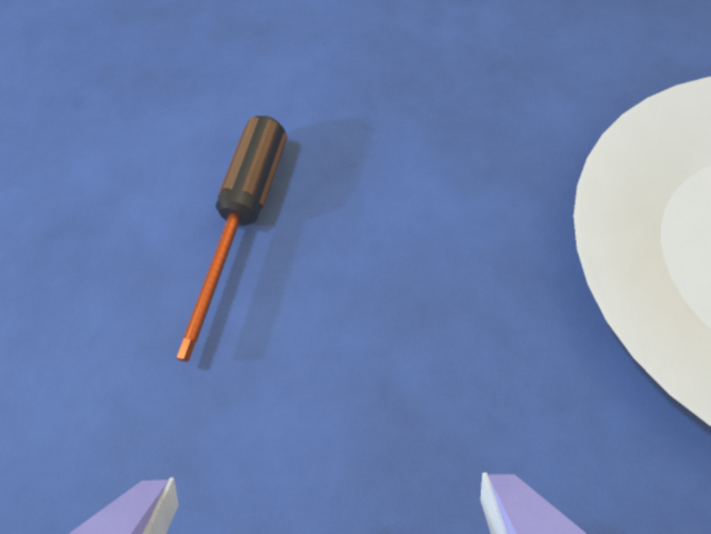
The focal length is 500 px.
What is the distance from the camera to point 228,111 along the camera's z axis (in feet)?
1.058

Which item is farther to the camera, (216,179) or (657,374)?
(216,179)

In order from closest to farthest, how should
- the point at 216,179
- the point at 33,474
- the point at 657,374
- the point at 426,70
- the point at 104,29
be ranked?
1. the point at 657,374
2. the point at 33,474
3. the point at 216,179
4. the point at 426,70
5. the point at 104,29

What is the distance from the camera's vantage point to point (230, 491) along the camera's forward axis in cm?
22.0

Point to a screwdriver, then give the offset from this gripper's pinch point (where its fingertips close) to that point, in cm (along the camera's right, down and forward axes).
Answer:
[238, 206], offset (-5.5, -8.6, 14.0)

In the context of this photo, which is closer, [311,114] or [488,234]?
[488,234]

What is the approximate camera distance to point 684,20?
0.320m

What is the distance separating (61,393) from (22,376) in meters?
0.025

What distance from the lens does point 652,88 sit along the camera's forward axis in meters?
0.298

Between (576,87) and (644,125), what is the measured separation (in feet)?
0.177

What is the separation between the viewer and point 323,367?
24.1cm

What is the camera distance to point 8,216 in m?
0.301

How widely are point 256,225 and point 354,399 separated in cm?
11.4

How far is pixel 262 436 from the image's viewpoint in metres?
0.230

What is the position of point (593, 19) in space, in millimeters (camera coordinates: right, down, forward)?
(158, -164, 328)

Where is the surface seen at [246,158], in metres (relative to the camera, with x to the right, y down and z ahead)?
(-0.060, -0.060, 0.272)

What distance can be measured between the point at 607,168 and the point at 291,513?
22.8cm

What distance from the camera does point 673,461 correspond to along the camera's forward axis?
209 millimetres
